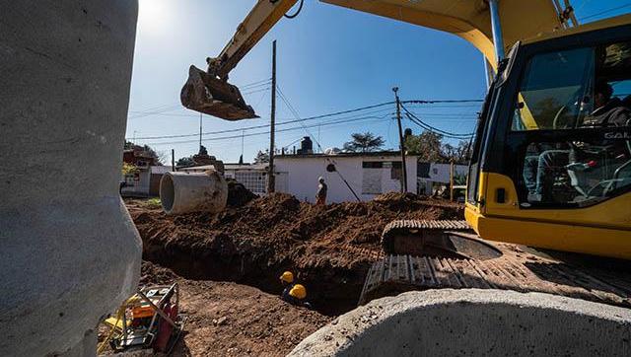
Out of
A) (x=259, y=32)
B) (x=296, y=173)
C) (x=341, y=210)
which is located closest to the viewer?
(x=259, y=32)

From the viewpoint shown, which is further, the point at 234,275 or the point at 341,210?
the point at 341,210

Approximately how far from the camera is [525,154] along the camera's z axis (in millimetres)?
2863

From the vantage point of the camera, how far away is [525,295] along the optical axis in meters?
1.89

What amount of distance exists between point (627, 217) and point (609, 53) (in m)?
1.40

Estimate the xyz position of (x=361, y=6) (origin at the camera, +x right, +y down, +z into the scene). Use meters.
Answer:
(0.72, -2.69, 4.93)

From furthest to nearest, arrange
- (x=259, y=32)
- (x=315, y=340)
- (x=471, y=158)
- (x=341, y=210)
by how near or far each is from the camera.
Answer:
(x=341, y=210) → (x=259, y=32) → (x=471, y=158) → (x=315, y=340)

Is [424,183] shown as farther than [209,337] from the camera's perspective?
Yes

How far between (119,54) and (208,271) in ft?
25.8

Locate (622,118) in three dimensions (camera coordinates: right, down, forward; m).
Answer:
(2.50, -0.49, 2.57)

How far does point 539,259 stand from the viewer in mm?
3109

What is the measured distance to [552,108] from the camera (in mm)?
2834

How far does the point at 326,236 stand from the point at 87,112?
356 inches

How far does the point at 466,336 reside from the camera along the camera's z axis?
1784mm

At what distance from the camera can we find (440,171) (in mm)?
30328

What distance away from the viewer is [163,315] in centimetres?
407

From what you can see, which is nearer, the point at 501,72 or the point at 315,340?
the point at 315,340

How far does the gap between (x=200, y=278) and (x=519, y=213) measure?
284 inches

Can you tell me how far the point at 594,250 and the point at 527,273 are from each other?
20.1 inches

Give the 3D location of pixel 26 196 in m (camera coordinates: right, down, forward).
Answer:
(-0.70, 0.04, 0.76)

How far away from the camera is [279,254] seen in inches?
302

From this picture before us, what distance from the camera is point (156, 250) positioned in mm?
8836

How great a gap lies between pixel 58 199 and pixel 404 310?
63.5 inches
